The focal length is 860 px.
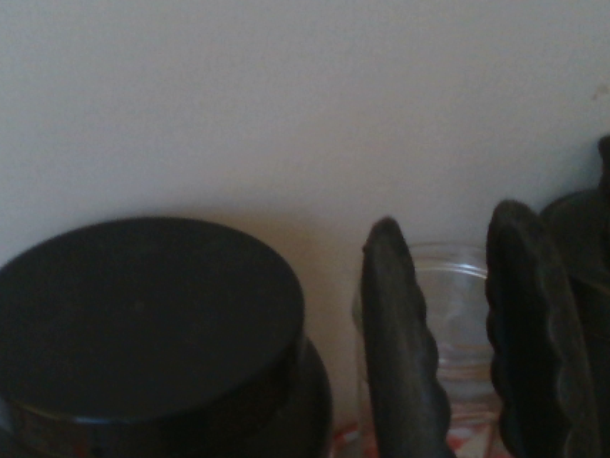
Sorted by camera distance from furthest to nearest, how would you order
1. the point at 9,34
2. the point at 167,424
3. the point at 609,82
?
the point at 609,82 > the point at 9,34 > the point at 167,424

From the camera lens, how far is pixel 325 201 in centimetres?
38.2

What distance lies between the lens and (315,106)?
0.357m

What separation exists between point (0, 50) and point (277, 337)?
0.145 meters

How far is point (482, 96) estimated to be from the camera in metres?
0.377

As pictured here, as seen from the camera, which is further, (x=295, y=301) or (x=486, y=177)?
(x=486, y=177)

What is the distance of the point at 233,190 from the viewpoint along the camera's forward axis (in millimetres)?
366

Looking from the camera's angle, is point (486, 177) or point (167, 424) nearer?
point (167, 424)

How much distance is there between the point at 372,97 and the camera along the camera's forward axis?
36.2 cm

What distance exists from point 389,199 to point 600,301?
9.7 centimetres

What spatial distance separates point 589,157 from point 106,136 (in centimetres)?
22.4

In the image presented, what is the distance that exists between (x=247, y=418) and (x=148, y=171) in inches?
4.88

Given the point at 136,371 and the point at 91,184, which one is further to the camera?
the point at 91,184

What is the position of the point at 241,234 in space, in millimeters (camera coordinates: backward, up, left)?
(-334, -2, 25)

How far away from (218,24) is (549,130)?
0.529 feet

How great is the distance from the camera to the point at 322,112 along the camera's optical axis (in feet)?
1.179

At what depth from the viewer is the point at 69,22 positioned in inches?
12.30

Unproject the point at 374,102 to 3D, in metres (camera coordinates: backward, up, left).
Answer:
(-0.364, 0.053, -0.029)

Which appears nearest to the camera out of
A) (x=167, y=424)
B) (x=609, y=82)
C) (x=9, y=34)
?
(x=167, y=424)

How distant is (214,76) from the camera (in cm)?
33.8

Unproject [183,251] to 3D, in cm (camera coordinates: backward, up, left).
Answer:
(-32.3, -0.9, 4.6)

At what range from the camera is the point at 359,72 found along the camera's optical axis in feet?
1.164

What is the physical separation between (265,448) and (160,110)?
0.455ft
